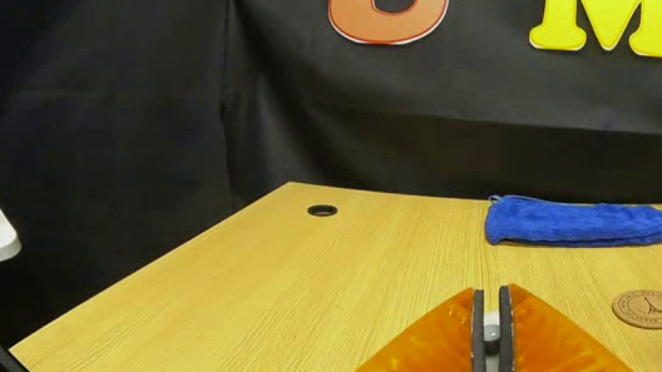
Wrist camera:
Report the point-to-point distance between the point at <568, 108> and the coaster at <647, 310>.
447 mm
Report the point-to-point distance between the point at <415, 18> and the point at <464, 254>.
523 mm
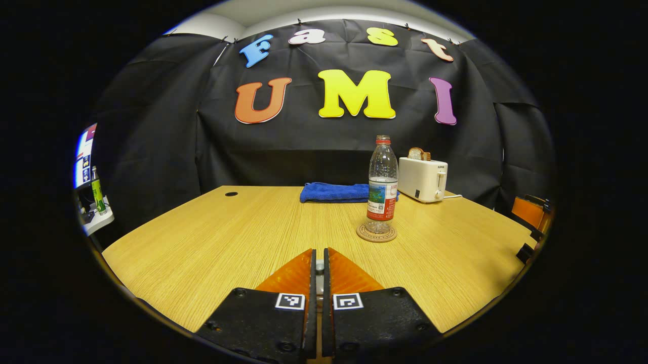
Report the point-to-point distance between the wooden table at <212, 237> and the point at <260, 297>.
272 mm
Report the point-to-point distance between the folded blue cloth at <333, 192> and the white toaster at <422, 178>.
300 mm
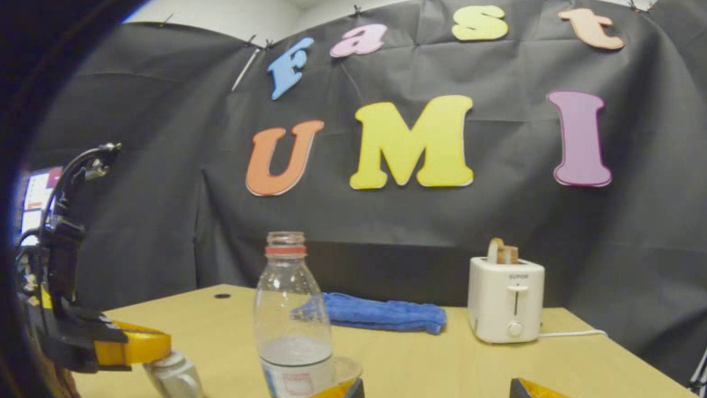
Report the point-to-point distance between the point at <509, 120> and the folded blue towel at <381, 315>.
640 mm
Report the point-to-point distance between the point at <605, 254> and the white toaster at <506, 301>.
328 mm
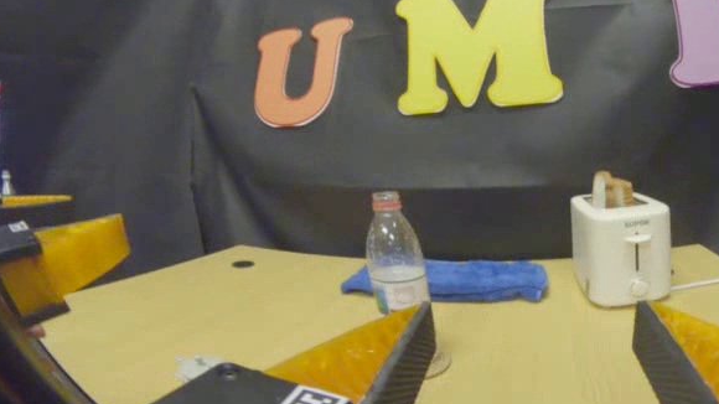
Report the point-to-point distance between the toaster at <620, 248> and the blue cloth at <464, 280>.
277 mm
Report the point-to-point distance between the bottle at <397, 253> and the point at <351, 3>.
802 mm
